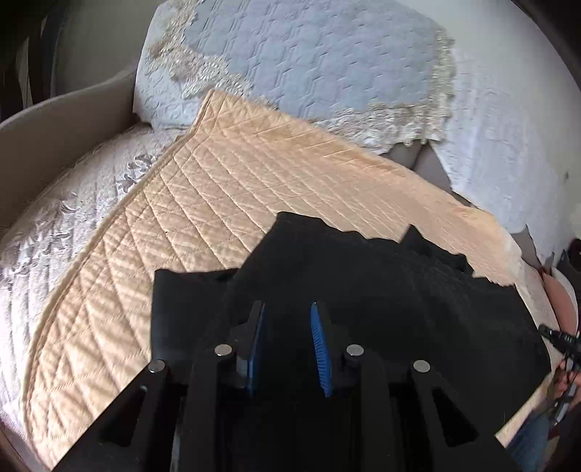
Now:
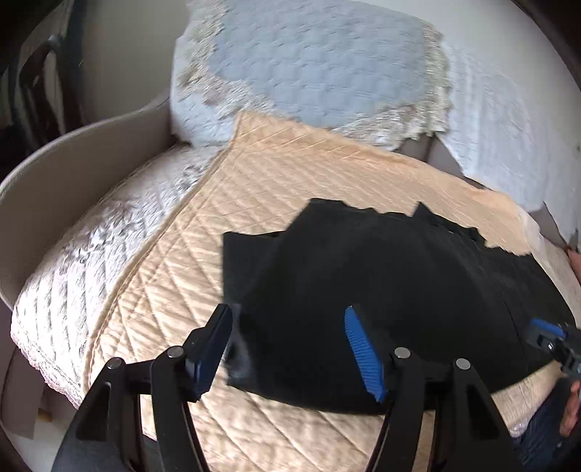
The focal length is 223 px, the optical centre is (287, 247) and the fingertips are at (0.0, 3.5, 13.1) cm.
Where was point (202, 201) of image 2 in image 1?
[141, 208]
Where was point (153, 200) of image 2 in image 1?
[88, 201]
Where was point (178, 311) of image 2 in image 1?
[103, 383]
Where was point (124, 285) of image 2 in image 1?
[42, 337]
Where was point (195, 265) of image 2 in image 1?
[120, 315]
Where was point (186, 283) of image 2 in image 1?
[110, 344]
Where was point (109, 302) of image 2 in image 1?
[30, 358]
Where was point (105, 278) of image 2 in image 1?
[28, 317]
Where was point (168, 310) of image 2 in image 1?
[91, 383]
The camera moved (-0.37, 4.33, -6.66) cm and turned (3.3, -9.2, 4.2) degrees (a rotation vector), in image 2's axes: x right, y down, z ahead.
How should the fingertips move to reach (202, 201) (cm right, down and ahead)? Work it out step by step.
Same point in image 1: (141, 208)
Lens distortion: large, but it has little effect on this depth
Without the rotation = (141, 208) rotated by (-3.3, 9.2, -4.2) degrees = (187, 232)
Disparity in y = 232 - 201 = 31 px
Pixels from centre = 232 - 247 = -15 px
Depth = (focal length · move down - pixels from centre · move ahead) / disparity = (223 · 4.33 - (-15) · (-6.66)) / 31 = (965.59 - 99.9) / 31 = 865.69 / 31 = 27.9 cm
Right of the camera ≈ -11.5 cm
Down from the camera ≈ -6.2 cm
Offset = (right, down, depth) - fingertips = (-11.5, -6.2, 27.9) - (0.0, 3.5, 13.1) = (-11.5, -9.7, 14.8) cm
Between the fingers? no
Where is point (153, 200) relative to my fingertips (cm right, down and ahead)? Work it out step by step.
Same point in image 1: (88, 201)
Lens distortion: large, but it has little effect on this depth
Without the rotation = (88, 201) rotated by (-3.3, 9.2, -4.2) degrees = (144, 230)
Disparity in y = 230 - 200 = 30 px
Pixels from centre = 230 - 247 = -17 px
Depth = (focal length · move down - pixels from centre · move ahead) / disparity = (223 · 4.33 - (-17) · (-6.66)) / 30 = (965.59 - 113.22) / 30 = 852.37 / 30 = 28.4 cm
Right of the camera ≈ -20.1 cm
Down from the camera ≈ -7.1 cm
Offset = (right, down, depth) - fingertips = (-20.1, -7.1, 28.4) - (0.0, 3.5, 13.1) = (-20.1, -10.6, 15.3) cm
Between the fingers? no
